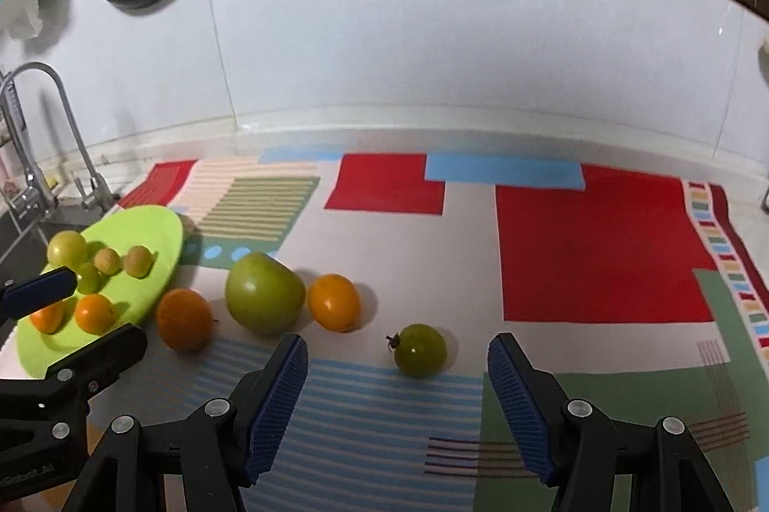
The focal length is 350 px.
Using pixel coordinates with the origin at the top-left corner, does the faucet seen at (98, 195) have a smaller x value than the small orange fruit seen at (334, 303)?
yes
In image coordinates where x increases rightward, what sign, positive or negative, does the horizontal displacement from the small orange fruit seen at (334, 303) to the faucet have?
negative
Using a camera frame where z increases straight out from the lens, is the z value of the small orange fruit seen at (334, 303) larger than that of the faucet?
no
